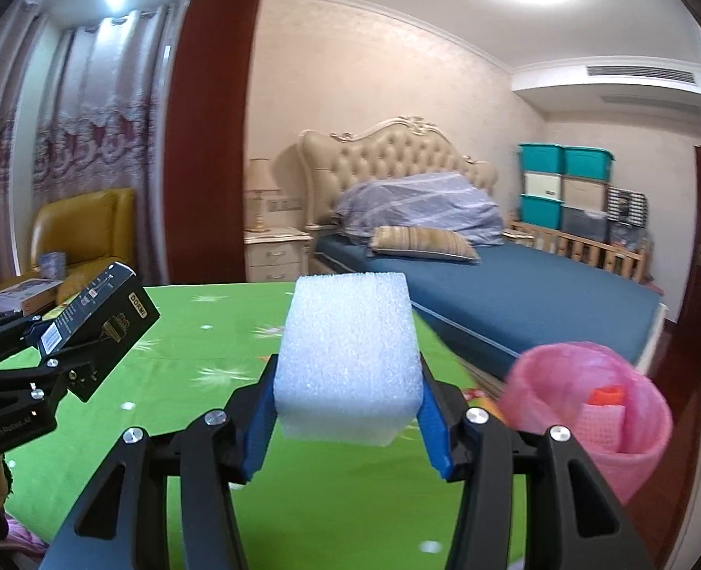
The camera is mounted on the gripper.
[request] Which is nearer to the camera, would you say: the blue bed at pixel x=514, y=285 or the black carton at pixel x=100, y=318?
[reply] black carton
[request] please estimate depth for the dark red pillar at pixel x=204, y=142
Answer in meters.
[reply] 0.755
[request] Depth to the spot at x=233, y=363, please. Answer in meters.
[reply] 0.343
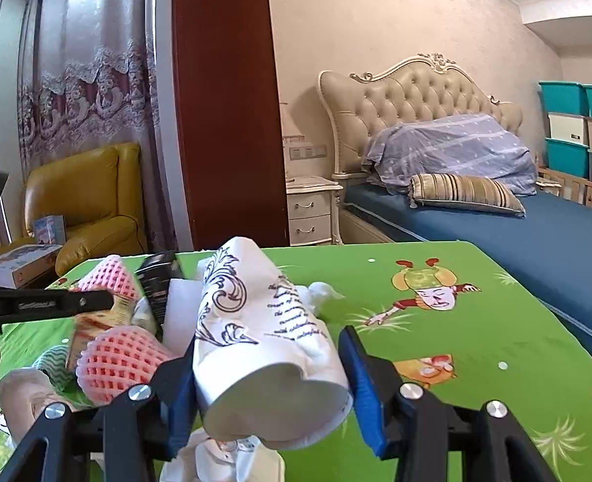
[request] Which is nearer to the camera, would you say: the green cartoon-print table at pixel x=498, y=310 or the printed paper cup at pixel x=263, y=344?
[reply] printed paper cup
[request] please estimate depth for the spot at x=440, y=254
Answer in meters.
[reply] 0.471
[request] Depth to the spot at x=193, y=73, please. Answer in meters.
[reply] 0.678
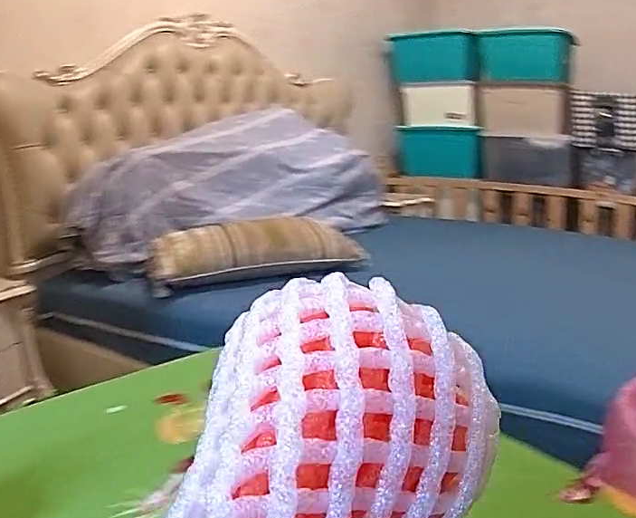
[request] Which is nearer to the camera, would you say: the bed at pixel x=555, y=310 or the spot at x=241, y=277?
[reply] bed at pixel x=555, y=310
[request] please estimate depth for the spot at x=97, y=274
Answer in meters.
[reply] 1.737
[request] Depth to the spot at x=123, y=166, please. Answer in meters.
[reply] 1.726
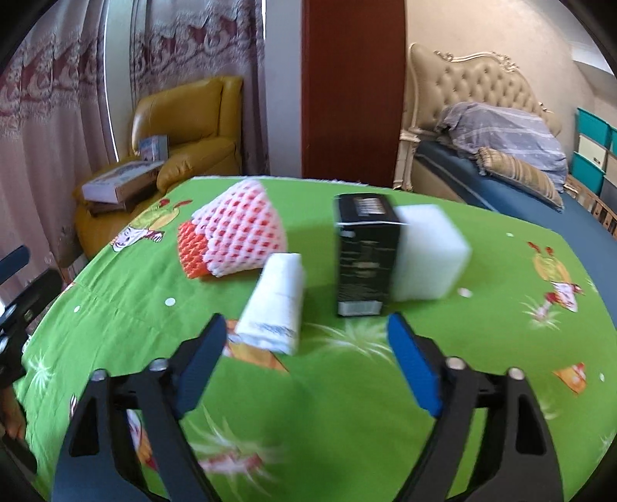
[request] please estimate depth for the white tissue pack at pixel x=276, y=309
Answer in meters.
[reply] 0.157
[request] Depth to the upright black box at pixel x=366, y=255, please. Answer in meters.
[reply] 0.139
